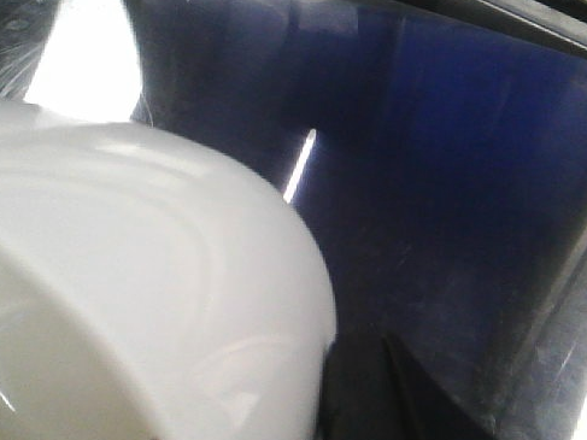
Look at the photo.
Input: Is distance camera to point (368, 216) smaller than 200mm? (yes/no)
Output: no
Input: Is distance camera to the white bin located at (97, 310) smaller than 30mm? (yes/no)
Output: no
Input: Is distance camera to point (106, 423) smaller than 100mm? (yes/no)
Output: no
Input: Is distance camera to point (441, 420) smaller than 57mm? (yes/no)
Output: no
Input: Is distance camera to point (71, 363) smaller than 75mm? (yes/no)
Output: no
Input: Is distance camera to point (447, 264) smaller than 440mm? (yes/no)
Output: yes
